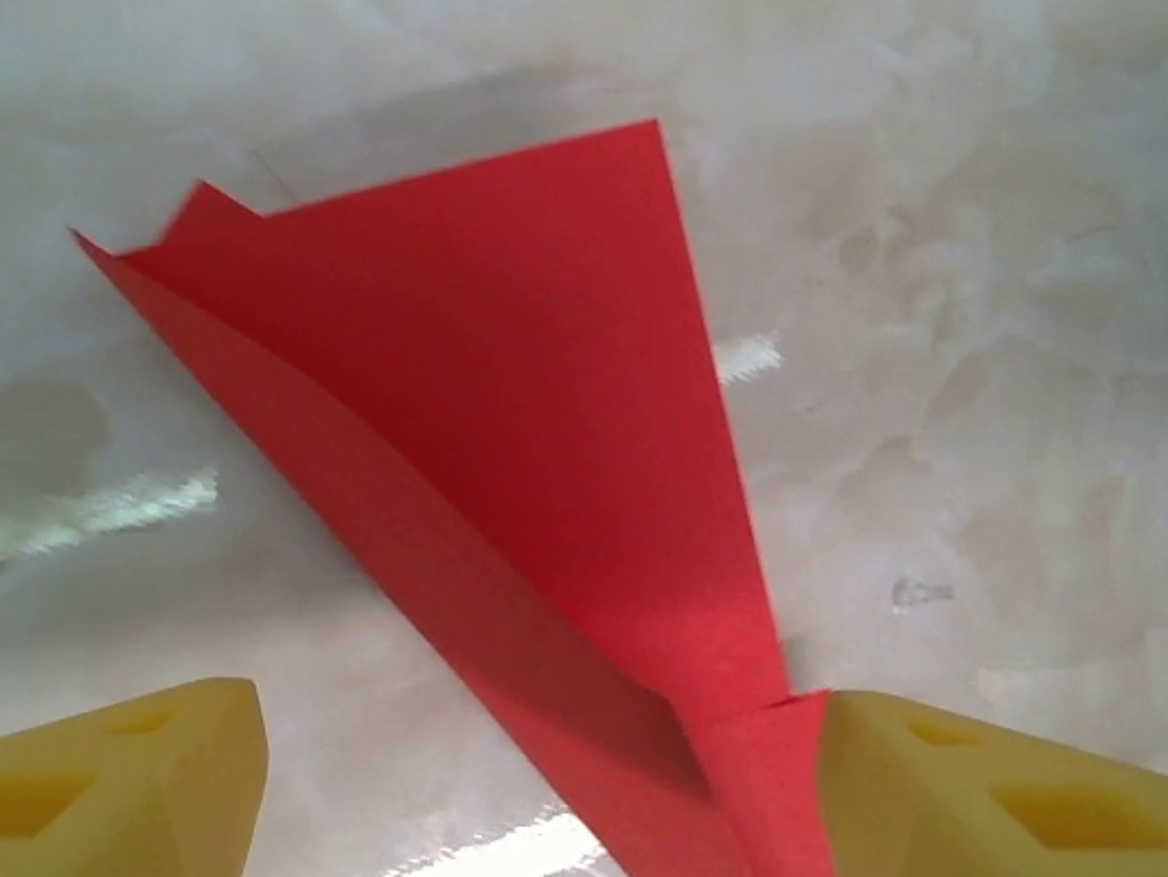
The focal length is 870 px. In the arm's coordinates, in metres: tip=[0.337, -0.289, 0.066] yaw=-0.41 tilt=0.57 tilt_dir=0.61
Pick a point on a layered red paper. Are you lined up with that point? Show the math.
Layered red paper: pixel (461, 354)
Where the gripper would land: (446, 624)
Error right in the image ≈ 0.001 m
Error up in the image ≈ 0.044 m
Image right, in the arm's axes = (cos(yaw), sin(yaw)) = (cos(-0.41), sin(-0.41)) = (0.917, -0.399)
Image up, in the arm's axes = (-sin(yaw), cos(yaw)) = (0.399, 0.917)
Move = error right · image right + error up · image up = 0.001 · (0.917, -0.399) + 0.044 · (0.399, 0.917) = (0.018, 0.040) m
Target = tip + move = (0.337, -0.289) + (0.018, 0.040) = (0.355, -0.249) m
Distance to move = √(0.018² + 0.040²) = 0.044 m
Lined up (within 0.02 m)? 0.044 ≥ 0.02, so no
